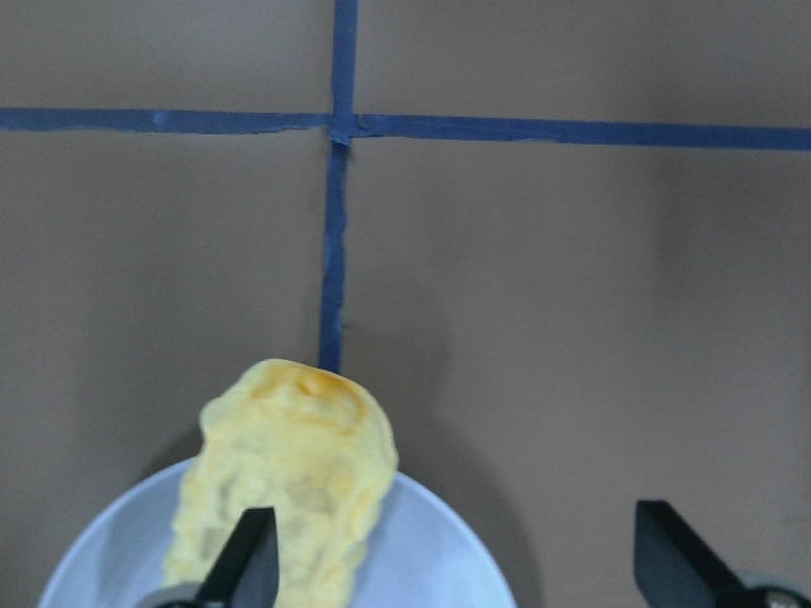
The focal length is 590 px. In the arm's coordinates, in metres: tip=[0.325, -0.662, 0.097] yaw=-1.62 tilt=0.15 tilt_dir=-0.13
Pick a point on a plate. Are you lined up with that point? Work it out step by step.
Plate: at (426, 560)
Going straight down, the gripper lands at: (434, 449)
Gap right in the image ≈ -0.005 m
Gap up in the image ≈ -0.045 m
Image right, in the arm's axes = (cos(yaw), sin(yaw)) = (cos(-1.62), sin(-1.62)) = (-0.049, -0.999)
Image up, in the arm's axes = (-sin(yaw), cos(yaw)) = (0.999, -0.049)
Move = gap right · image right + gap up · image up = -0.005 · (-0.049, -0.999) + (-0.045) · (0.999, -0.049) = (-0.045, 0.007) m
New position = tip + move = (0.325, -0.662) + (-0.045, 0.007) = (0.280, -0.655) m
Distance to move = √((-0.045)² + 0.007²) = 0.046 m
Lined up (within 0.02 m)? 0.046 ≥ 0.02, so no
